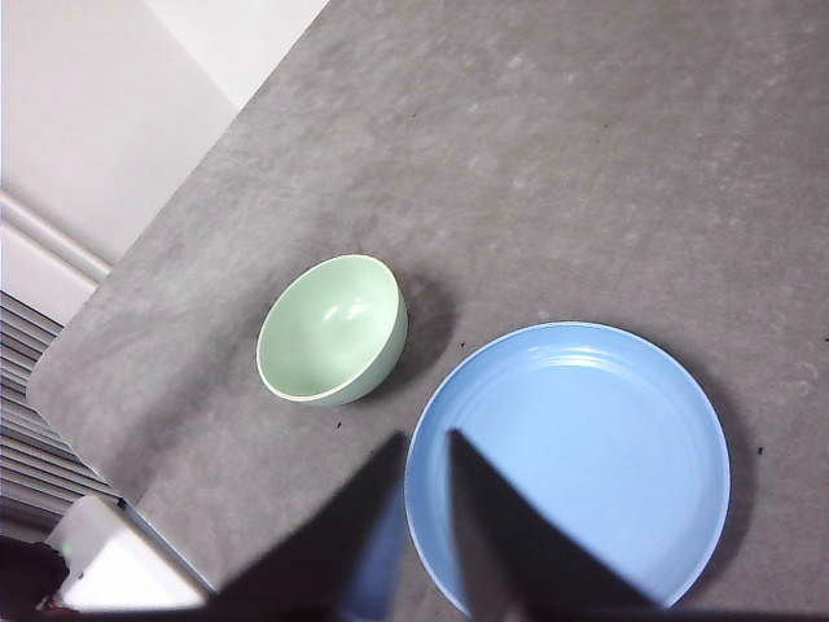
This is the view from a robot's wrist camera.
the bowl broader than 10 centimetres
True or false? true
